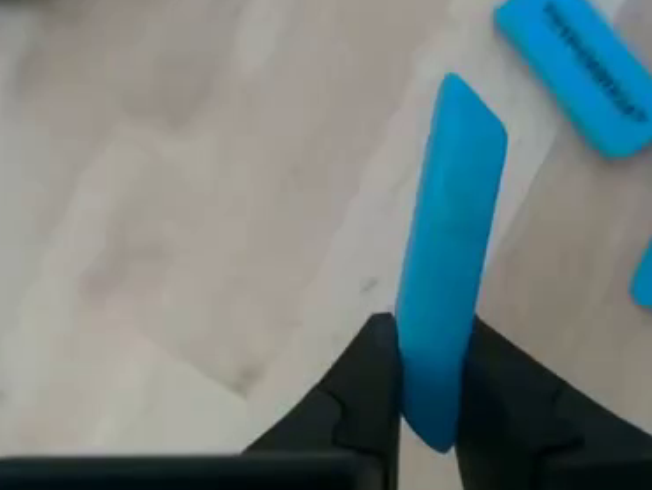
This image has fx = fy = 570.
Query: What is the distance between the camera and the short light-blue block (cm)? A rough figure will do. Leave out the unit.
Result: 9
